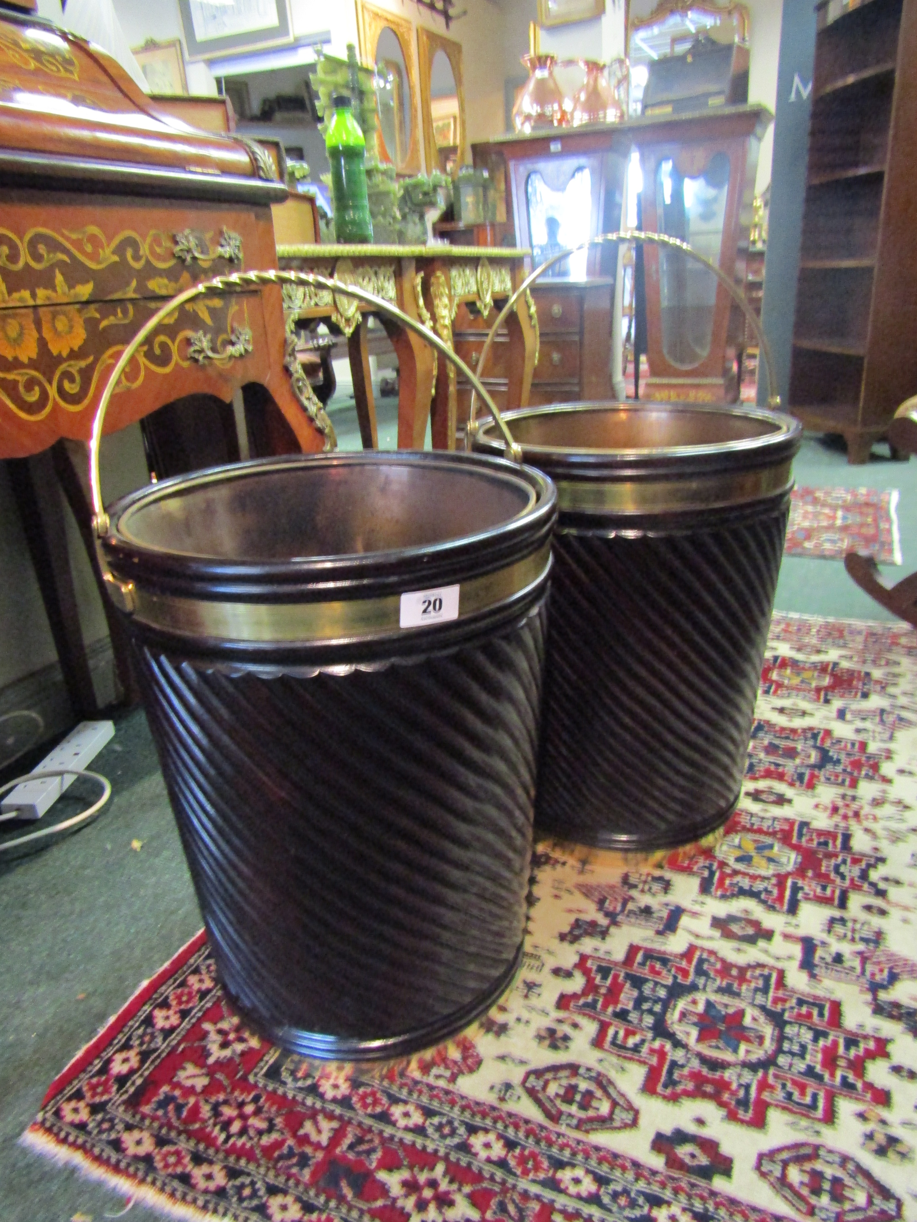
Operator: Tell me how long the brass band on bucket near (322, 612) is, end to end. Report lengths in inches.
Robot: 12.2
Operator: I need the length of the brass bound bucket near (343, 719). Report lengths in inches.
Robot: 26.1
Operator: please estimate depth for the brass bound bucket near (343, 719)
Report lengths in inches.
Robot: 30.7
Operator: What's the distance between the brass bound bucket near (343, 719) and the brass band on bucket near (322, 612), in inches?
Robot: 3.6
